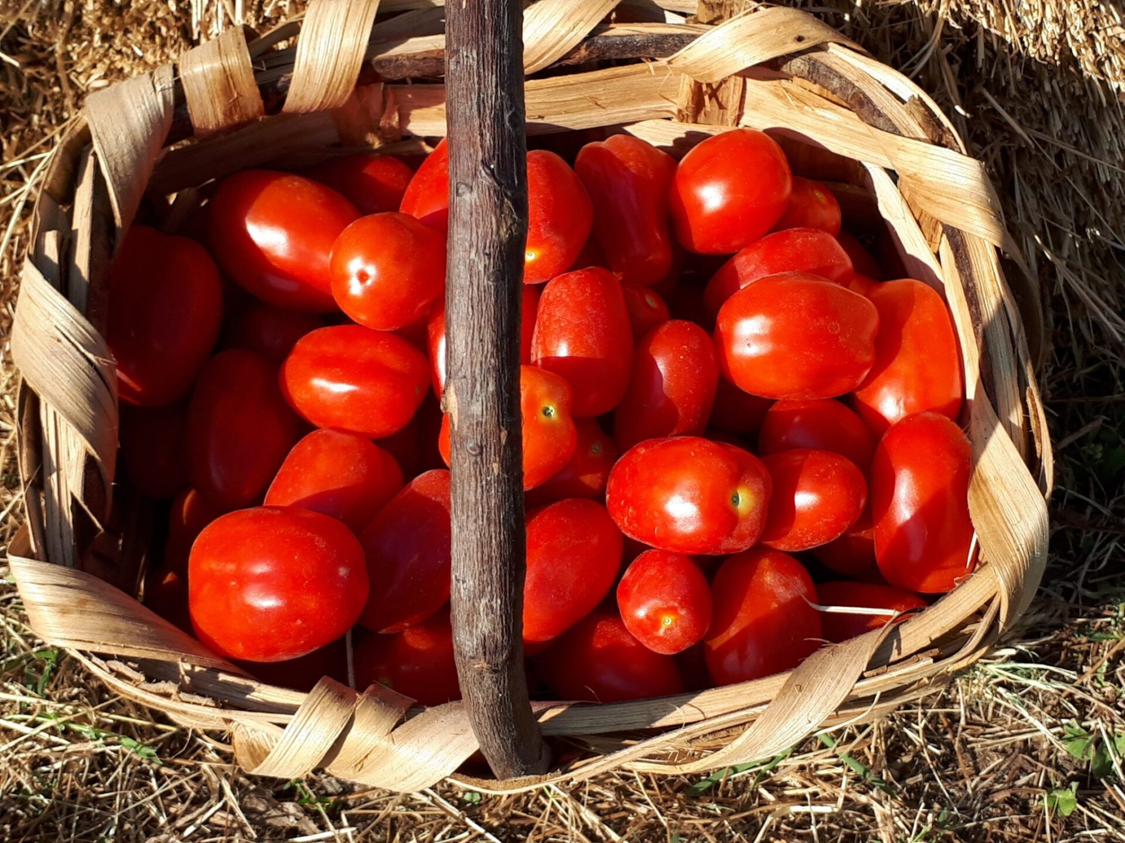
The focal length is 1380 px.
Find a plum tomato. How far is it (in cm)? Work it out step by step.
Location: (923, 505)
Opposite edges: (920, 413), (923, 592)
Span in the image = sqrt((923 - 920)^2 + (592 - 413)^2) = 179 px
Real span ≈ 6.2 cm
Distance from the camera = focal length * real span / span in the image = 1380 * 6.2 / 179 = 47.8 cm
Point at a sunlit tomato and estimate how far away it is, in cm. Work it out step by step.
Location: (162, 316)
Opposite edges: (155, 406), (167, 235)
Span in the image = sqrt((167 - 155)^2 + (406 - 235)^2) = 171 px
Real span ≈ 6.2 cm
Distance from the camera = focal length * real span / span in the image = 1380 * 6.2 / 171 = 50.0 cm
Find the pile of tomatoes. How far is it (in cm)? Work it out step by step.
Location: (628, 399)
Opposite edges: (122, 399), (965, 439)
Span in the image = sqrt((965 - 122)^2 + (439 - 399)^2) = 844 px
Real span ≈ 29.9 cm
Distance from the camera = focal length * real span / span in the image = 1380 * 29.9 / 844 = 48.9 cm
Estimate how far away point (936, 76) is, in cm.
57.6
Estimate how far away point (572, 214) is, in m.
0.49
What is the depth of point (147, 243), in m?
0.51
